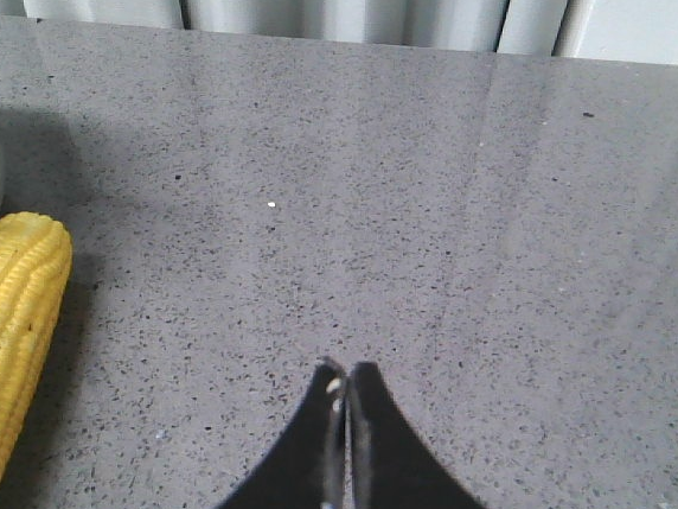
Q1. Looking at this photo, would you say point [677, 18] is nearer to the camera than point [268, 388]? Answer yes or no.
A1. no

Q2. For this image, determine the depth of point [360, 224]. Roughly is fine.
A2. 35 centimeters

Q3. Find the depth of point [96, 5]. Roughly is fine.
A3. 54 centimeters

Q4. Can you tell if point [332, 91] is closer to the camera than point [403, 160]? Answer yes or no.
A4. no

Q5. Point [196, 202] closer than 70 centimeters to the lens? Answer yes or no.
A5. yes

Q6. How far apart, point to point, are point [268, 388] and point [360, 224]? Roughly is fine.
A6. 12 centimeters

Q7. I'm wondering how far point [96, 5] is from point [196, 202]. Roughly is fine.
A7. 30 centimeters

